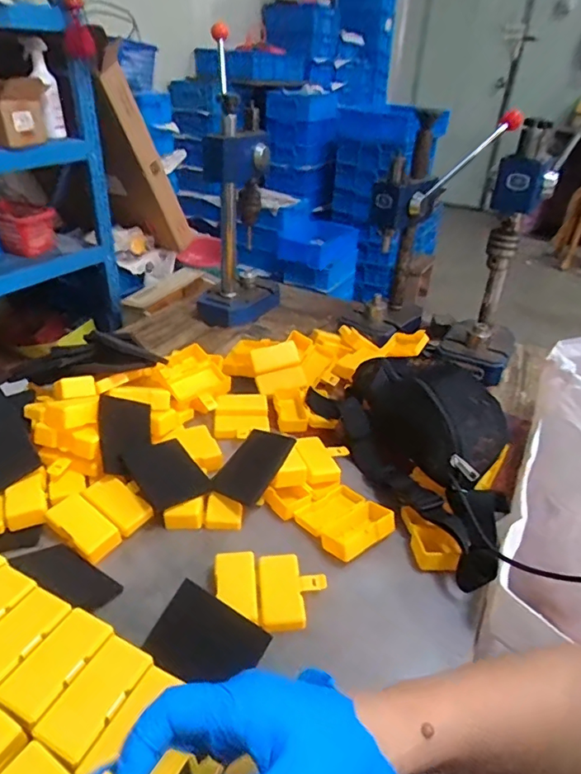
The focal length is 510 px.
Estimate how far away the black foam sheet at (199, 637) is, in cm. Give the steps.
Edges: (165, 607), (254, 667)
Physical size ≈ 9.6 cm
Size in the image = √((254 - 165)² + (667 - 607)²) = 107 px
Depth = focal length × physical size / size in the image = 510 × 9.6 / 107 = 45.8 cm
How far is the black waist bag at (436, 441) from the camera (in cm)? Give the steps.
Edges: (309, 389), (480, 588)
Physical size ≈ 35.6 cm
Size in the image = √((480 - 309)² + (588 - 389)²) = 262 px
Depth = focal length × physical size / size in the image = 510 × 35.6 / 262 = 69.3 cm
